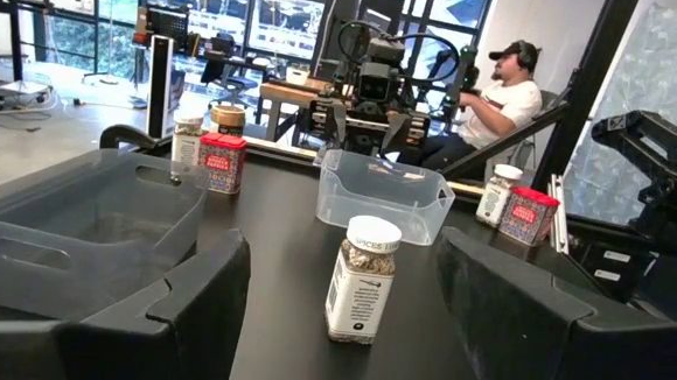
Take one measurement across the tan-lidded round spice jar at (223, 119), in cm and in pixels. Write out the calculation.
Actual size ~ 5.3 cm
Edges: (211, 117), (244, 123)
Apparent size = sqrt((244 - 211)**2 + (123 - 117)**2) = 34 px
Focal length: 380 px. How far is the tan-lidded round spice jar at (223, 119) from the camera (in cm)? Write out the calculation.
Depth = focal length * actual size / apparent size = 380 * 5.3 / 34 = 59.2 cm
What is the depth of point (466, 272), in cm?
8.7
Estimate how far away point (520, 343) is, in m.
0.07
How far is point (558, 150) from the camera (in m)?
0.70
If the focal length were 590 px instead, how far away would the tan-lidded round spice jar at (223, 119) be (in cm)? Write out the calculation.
Depth = focal length * actual size / apparent size = 590 * 5.3 / 34 = 92.0 cm
